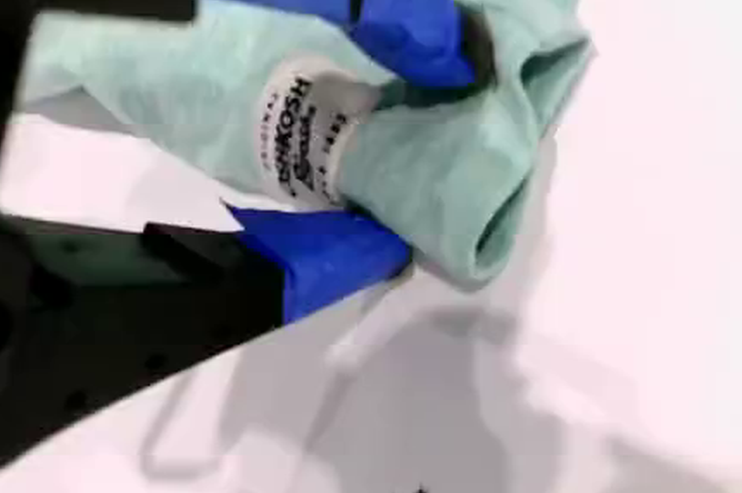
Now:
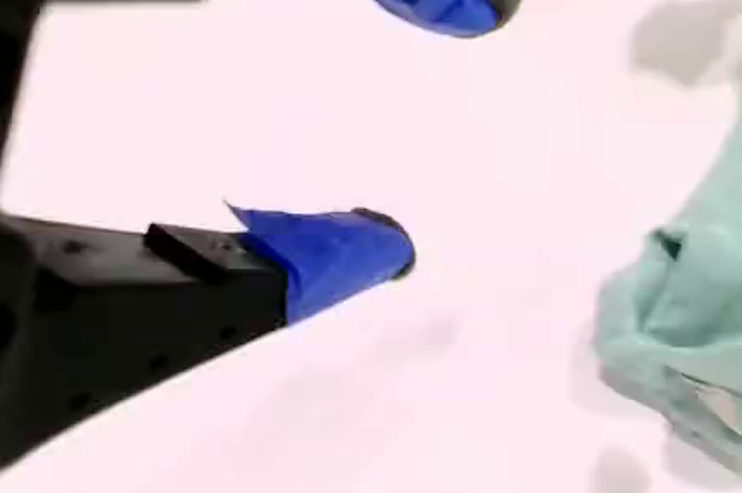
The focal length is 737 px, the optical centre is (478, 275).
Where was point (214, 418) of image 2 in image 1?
out of view
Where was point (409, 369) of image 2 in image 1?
out of view
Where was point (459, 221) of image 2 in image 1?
out of view
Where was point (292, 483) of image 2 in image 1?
out of view
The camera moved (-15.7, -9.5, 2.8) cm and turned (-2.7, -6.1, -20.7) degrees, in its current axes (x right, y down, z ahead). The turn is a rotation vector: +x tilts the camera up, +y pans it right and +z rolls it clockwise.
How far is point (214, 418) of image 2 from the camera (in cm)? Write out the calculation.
Match in image 1: out of view, so can't triangulate
Estimated depth ≈ 30.7 cm
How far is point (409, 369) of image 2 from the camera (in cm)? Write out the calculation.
Match in image 1: out of view, so can't triangulate
Estimated depth ≈ 24.9 cm
